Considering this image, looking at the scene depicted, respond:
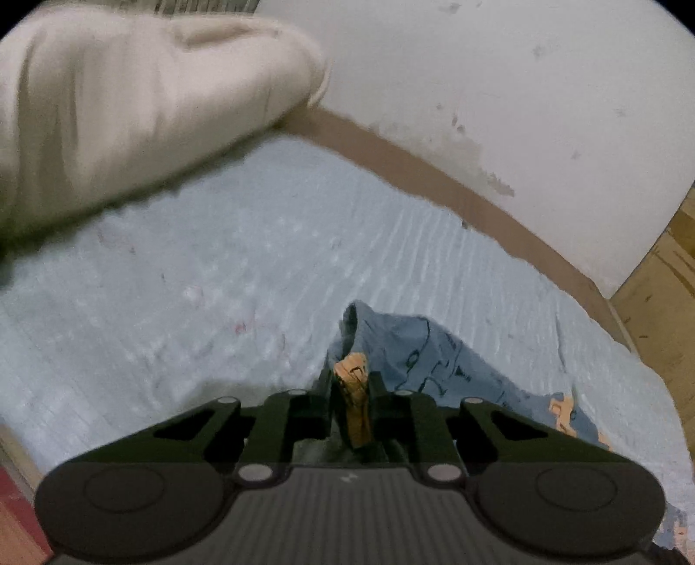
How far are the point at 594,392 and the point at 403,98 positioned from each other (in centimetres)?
133.6

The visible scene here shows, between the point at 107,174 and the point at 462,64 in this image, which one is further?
the point at 462,64

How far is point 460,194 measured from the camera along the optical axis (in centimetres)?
108.0

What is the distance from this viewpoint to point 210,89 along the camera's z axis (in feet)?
0.921

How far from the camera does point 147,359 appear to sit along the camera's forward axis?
16.4 cm

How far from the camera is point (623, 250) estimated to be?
115.0cm

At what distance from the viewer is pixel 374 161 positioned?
0.913 m

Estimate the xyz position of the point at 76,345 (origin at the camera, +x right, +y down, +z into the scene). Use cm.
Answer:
(-16.0, 2.7, 13.5)

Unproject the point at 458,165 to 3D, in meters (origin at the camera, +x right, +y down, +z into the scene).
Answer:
(0.478, -0.597, 1.290)

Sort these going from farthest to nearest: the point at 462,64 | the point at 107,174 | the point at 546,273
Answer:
the point at 462,64, the point at 546,273, the point at 107,174

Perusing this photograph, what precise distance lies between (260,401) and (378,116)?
56.37 inches

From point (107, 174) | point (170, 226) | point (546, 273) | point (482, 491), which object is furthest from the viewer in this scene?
point (546, 273)

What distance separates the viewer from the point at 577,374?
0.385 meters

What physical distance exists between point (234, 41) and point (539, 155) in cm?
125.3

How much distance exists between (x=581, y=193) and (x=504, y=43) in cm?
74.9

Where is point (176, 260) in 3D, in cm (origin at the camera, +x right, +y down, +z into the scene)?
(-14.4, -3.3, 23.7)

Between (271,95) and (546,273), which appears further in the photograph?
(546,273)

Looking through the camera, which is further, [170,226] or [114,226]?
[170,226]

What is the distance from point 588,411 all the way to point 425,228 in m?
0.378

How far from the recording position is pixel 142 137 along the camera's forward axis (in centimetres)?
21.9

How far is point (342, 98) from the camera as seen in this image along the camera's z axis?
129.0 cm

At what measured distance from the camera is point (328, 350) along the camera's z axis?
0.760 feet

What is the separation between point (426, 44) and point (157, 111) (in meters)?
1.332
